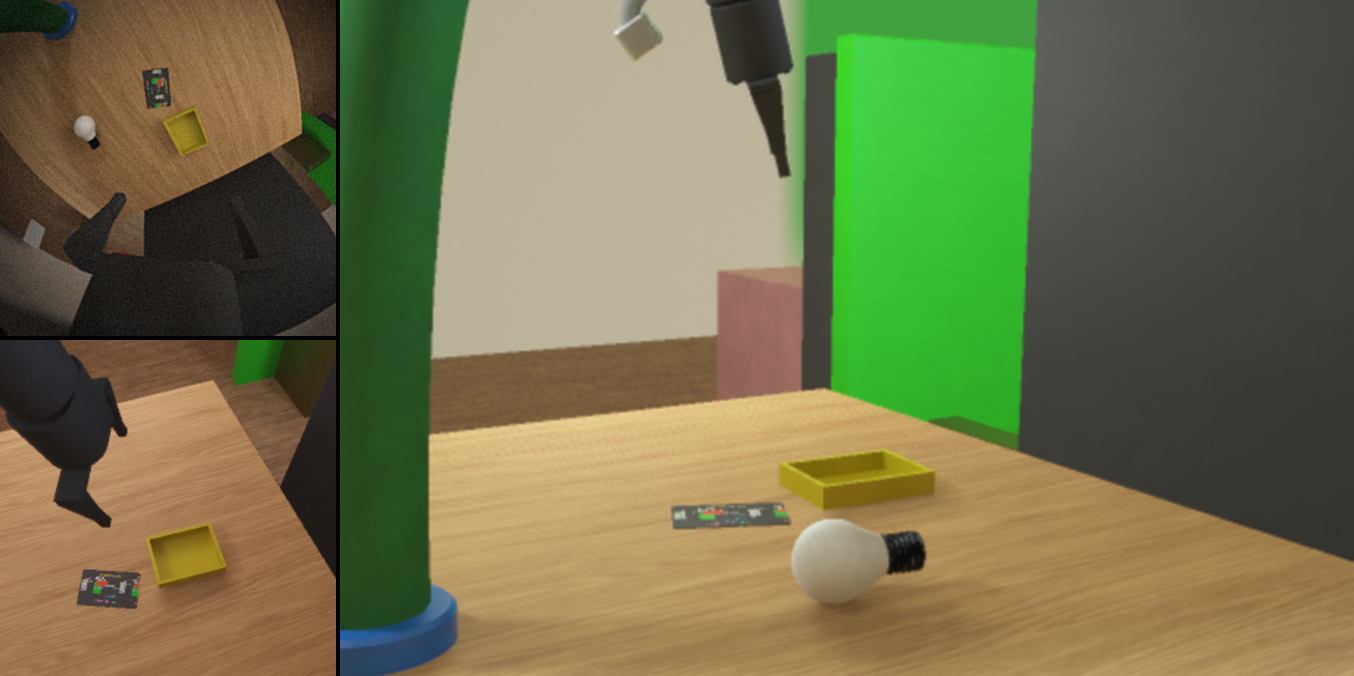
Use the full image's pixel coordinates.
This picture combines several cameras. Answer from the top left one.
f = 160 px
In the robot's wrist image, does the tool tip move up or down to aim at the card? Answer in a sentence.
Answer:
It has to go up to point at the card.
If I want the jaws centered on the bulb vertically in the wrist view, how far up or down do I go? Tell me briefly.
Answer:
About 2.4 centimetres up.
State the lateral offset of the card with respect to the gripper tips. Tell me briefly.
Answer:
From here, 5.8 centimetres to the left.
Determine how far the end effector tips are from the tray. Tell me briefly.
Answer:
27.0 centimetres, roughly.
The card: still ahead of the fingertips after they advance 60 centimetres in the direction they face? Write 1 for yes and 0 for no.
Answer:
0
Need to know: does aligning with the bulb require a leftward move of the jaws? Write 1 for yes and 0 for no.
Answer:
1
